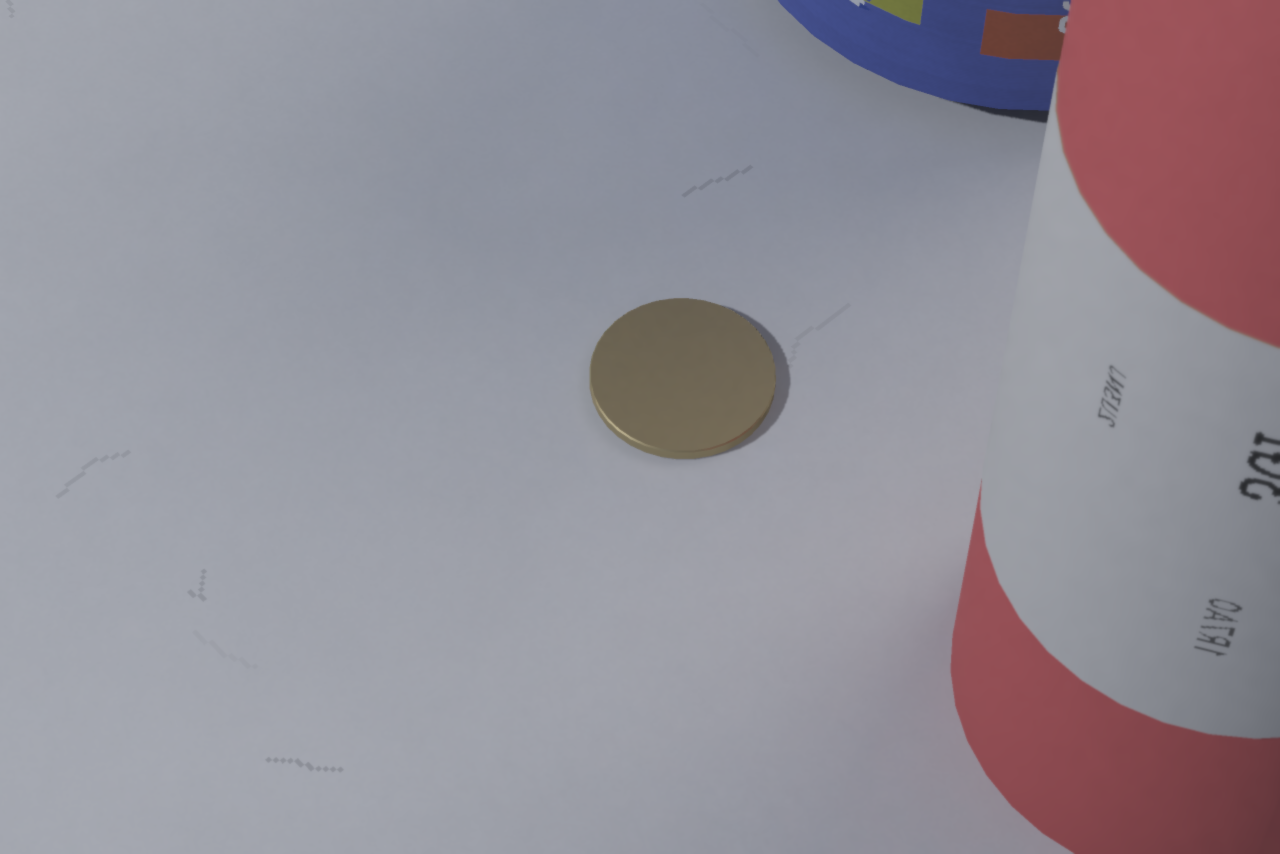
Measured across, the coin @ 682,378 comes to 2.5 cm.
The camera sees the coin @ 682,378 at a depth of 43.9 cm.
